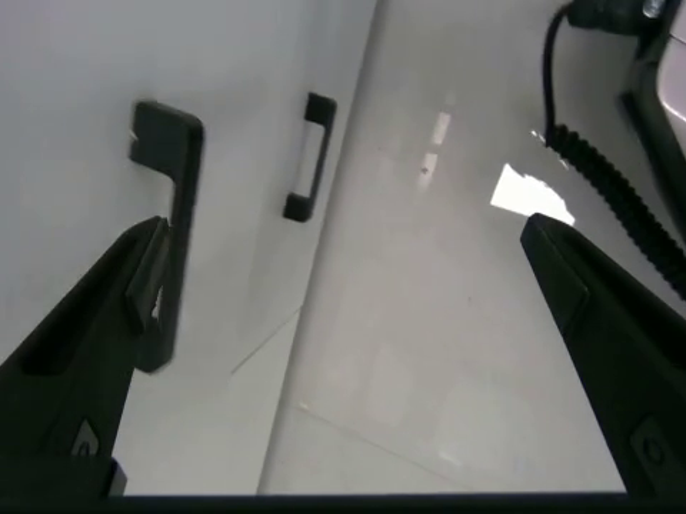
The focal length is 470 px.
### What's the distance from my viewpoint to the surface at <615, 336>? Round it.
10 cm

### In terms of distance from the camera, by what margin does the surface at <379, 301> exceed the surface at <70, 323>? Round it.
54 cm

### From the camera, how far is the surface at <310, 307>? Round it.
65 cm

### Could you figure out which of the surface at <353, 314> and the surface at <73, 149> is farther away?
the surface at <353, 314>

### The surface at <389, 351> — depth? Round it.
65 cm

